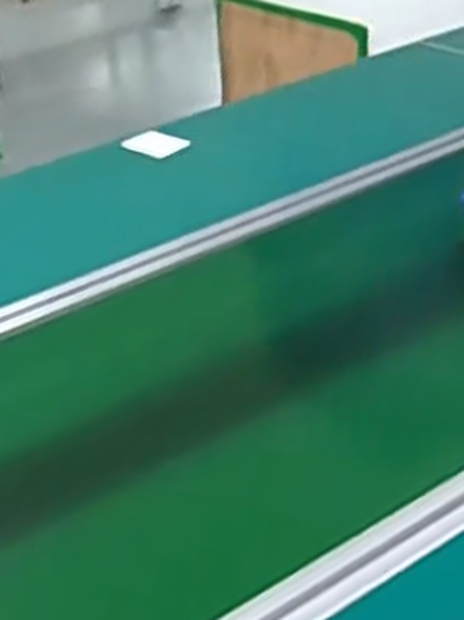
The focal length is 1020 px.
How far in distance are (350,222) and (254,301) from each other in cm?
14.5

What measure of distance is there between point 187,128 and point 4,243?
0.29m

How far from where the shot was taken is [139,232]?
1.16 meters

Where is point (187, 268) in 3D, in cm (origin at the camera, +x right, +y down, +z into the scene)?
(-4.1, -3.7, 95.8)

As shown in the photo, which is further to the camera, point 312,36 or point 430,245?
point 312,36

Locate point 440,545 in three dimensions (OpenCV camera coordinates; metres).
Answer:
(0.129, 0.146, 0.610)

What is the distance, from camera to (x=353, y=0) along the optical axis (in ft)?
8.66

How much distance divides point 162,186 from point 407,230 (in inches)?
12.87

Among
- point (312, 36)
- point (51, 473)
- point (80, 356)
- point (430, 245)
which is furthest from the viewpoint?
point (312, 36)

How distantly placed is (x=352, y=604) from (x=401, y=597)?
3.5 cm

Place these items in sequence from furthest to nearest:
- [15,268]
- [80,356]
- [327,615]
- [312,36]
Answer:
[312,36] > [15,268] > [80,356] > [327,615]

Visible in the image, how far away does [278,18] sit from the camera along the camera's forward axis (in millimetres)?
2640

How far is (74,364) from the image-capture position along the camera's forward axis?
0.86 metres

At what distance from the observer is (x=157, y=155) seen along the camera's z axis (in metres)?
1.23

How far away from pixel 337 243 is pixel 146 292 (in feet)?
0.64

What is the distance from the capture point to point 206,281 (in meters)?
0.95

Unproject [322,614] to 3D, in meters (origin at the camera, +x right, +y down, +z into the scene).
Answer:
(0.052, 0.177, 0.575)

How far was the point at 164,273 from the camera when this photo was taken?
3.148 ft

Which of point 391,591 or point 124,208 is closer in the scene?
point 391,591

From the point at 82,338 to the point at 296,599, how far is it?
0.37 m

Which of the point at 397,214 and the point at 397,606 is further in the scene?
the point at 397,214

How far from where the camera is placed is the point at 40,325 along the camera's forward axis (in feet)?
2.93

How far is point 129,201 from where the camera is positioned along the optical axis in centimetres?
118.6
